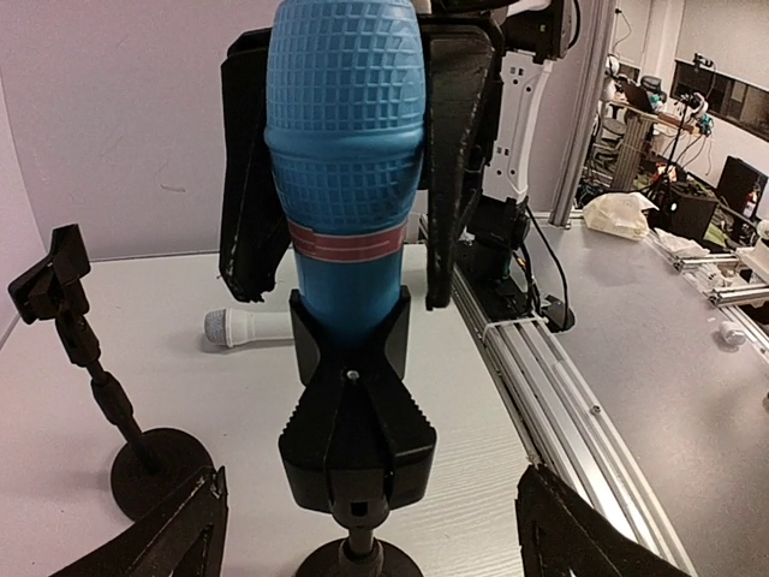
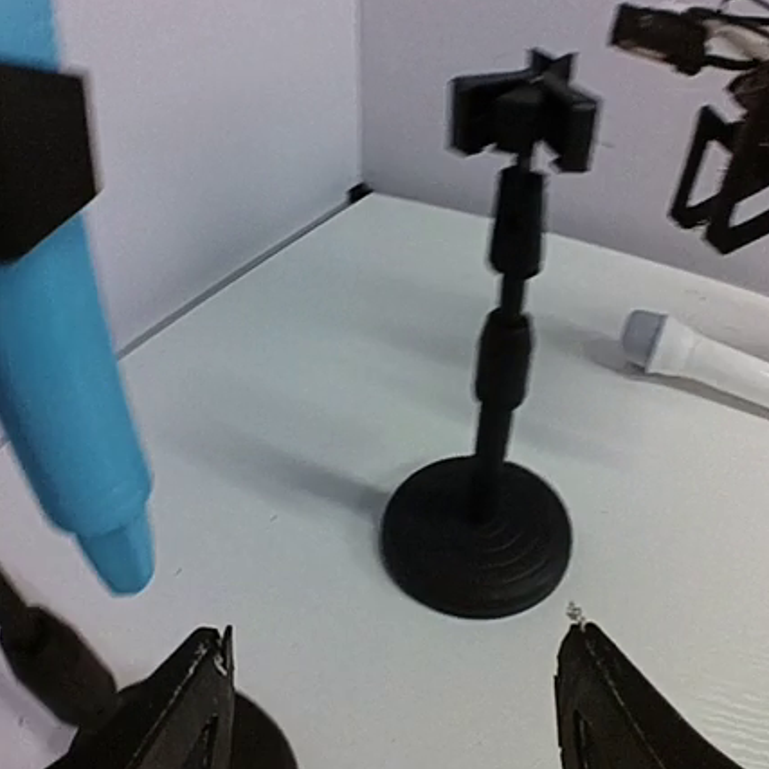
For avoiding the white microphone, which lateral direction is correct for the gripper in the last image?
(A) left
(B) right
A
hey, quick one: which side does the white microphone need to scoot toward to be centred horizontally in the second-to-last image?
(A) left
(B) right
B
